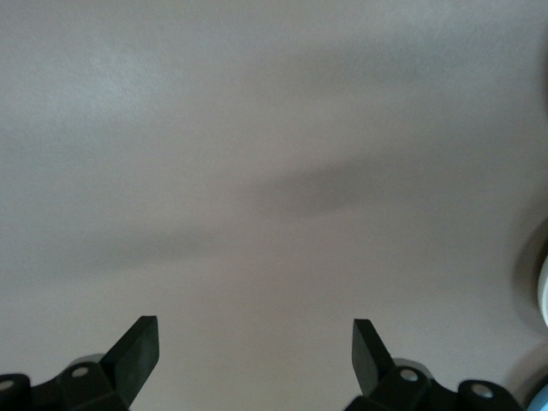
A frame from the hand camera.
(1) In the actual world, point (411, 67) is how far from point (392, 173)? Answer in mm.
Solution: Somewhere around 85 mm.
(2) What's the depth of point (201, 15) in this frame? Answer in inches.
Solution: Point (201, 15) sits about 9.1 in away.
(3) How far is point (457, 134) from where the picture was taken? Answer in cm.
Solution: Somewhere near 27.8 cm.
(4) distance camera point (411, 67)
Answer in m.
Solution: The camera is 0.254 m from point (411, 67).
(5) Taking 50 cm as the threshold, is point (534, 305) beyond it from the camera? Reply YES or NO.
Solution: NO
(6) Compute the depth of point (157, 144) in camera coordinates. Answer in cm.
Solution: About 26.7 cm.
